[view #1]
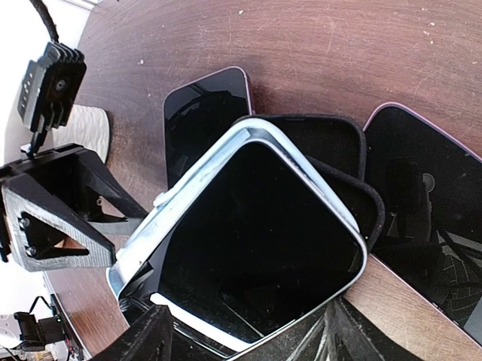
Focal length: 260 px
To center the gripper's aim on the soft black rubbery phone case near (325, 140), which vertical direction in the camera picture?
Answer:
Up
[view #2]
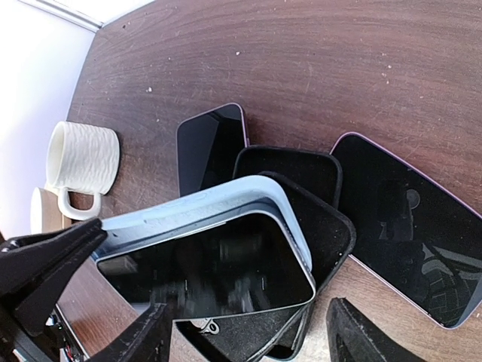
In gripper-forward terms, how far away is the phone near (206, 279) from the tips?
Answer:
4.1 centimeters
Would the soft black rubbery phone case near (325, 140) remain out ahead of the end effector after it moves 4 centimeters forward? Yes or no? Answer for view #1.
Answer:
Yes
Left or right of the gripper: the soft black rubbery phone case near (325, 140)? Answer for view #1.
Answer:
Right
